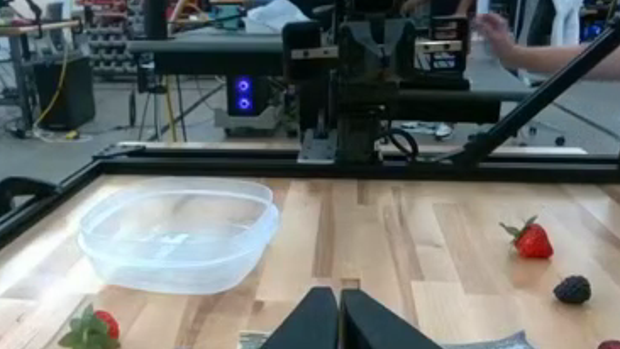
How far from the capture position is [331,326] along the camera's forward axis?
8.4 cm

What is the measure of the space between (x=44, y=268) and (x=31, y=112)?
375.5 cm

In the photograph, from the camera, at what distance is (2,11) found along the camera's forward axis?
12.433 ft

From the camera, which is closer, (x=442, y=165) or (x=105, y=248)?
(x=105, y=248)

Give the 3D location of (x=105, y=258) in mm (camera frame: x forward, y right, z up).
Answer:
(463, -177, -73)

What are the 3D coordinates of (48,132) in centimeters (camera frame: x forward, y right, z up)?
(378.8, -183.7, 28.9)

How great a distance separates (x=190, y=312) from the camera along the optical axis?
42.7 centimetres

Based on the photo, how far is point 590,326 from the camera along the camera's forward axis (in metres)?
0.42

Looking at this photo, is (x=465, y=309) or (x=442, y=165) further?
(x=442, y=165)

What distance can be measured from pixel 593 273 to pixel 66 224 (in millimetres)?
545

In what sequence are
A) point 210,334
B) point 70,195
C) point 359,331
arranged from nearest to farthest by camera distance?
point 359,331, point 210,334, point 70,195

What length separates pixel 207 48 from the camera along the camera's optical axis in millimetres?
1046

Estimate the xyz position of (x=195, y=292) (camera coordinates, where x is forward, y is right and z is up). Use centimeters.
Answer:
(45.5, -9.7, -10.0)

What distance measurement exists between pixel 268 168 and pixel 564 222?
37.9 centimetres

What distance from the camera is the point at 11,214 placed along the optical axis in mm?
588

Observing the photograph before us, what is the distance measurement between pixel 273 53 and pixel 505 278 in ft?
2.12

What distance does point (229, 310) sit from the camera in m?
0.43

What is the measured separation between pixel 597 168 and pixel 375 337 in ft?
2.51

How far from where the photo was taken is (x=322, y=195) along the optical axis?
687mm

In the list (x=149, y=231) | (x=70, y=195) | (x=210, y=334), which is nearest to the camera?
(x=210, y=334)

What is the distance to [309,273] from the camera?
0.49 metres

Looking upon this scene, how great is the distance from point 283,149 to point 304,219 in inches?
9.17

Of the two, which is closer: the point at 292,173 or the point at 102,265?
the point at 102,265
